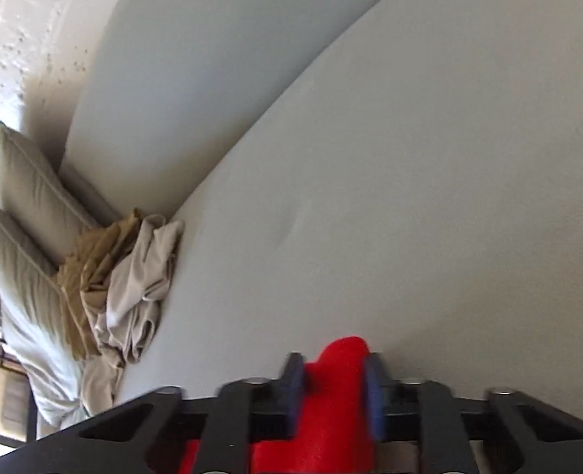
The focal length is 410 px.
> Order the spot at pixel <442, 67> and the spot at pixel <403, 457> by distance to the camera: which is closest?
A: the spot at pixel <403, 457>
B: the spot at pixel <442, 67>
A
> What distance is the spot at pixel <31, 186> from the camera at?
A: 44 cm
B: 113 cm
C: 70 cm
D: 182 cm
C
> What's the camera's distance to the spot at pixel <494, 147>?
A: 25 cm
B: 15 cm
B
